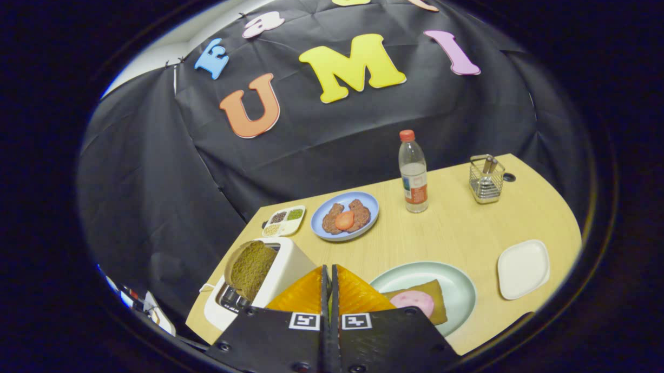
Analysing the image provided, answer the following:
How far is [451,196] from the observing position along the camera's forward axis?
0.410 meters

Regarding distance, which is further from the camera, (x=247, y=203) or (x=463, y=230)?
(x=247, y=203)

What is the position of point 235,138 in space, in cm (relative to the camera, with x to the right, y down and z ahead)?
(-48.8, -28.3, 75.0)

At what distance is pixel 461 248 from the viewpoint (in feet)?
0.864

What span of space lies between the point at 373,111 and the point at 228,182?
0.850 metres

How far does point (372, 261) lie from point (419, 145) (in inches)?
22.00

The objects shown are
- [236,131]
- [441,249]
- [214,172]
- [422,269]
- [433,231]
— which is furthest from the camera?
[214,172]

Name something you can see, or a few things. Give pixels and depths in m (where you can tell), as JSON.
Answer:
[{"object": "white toaster", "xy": [286, 269], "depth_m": 0.187}, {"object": "water bottle", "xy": [414, 172]}, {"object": "pale wooden worktop", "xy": [458, 231], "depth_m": 0.305}]

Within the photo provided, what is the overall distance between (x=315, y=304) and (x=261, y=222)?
678 mm

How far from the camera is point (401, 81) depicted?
52.5cm

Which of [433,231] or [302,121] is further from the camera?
[302,121]

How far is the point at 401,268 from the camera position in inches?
10.27

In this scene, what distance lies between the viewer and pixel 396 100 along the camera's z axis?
0.571 metres

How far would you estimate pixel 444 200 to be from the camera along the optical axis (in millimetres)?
412

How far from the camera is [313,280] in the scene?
110 mm

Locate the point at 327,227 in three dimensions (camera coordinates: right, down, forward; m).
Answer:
(-0.012, 0.134, 0.480)

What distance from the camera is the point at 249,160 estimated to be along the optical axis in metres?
0.792

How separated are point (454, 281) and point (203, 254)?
108.6 centimetres
